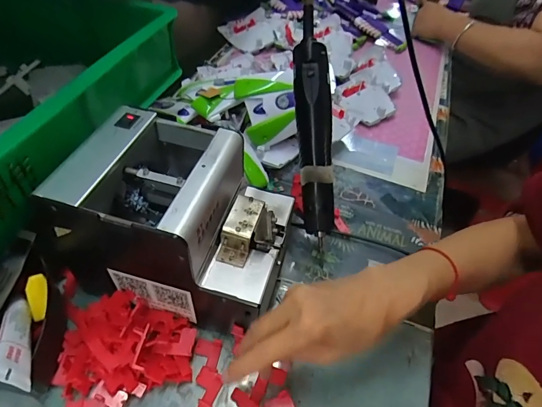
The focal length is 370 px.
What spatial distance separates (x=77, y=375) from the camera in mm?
302

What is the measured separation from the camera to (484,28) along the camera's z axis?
661 mm

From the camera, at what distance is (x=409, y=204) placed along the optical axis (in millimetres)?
485

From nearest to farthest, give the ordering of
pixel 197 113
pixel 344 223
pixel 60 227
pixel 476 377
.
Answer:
1. pixel 60 227
2. pixel 476 377
3. pixel 344 223
4. pixel 197 113

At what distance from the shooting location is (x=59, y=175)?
0.298 m

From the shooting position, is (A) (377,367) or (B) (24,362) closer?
(B) (24,362)

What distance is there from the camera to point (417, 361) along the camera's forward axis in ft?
1.139

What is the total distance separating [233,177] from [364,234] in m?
0.182

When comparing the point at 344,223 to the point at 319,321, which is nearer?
the point at 319,321

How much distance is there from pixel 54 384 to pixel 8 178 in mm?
175

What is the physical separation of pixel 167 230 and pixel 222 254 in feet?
0.248

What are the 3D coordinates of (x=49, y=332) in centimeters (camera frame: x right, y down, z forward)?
(-19.2, 11.1, 32.1)

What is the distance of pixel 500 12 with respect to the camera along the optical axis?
2.347 feet

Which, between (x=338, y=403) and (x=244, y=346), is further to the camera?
(x=338, y=403)

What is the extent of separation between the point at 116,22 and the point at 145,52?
0.041 m

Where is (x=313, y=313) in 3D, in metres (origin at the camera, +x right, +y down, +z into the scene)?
(0.029, 0.074, 0.248)

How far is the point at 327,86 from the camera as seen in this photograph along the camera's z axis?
38.1cm

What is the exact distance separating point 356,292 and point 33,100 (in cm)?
36.2

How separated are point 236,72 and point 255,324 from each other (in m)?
0.453

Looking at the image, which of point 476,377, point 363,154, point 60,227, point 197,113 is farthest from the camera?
point 363,154

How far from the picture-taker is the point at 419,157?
1.782 ft

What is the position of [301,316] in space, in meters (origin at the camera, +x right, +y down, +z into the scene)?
(0.021, 0.076, 0.247)

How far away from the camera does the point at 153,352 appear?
1.060 feet
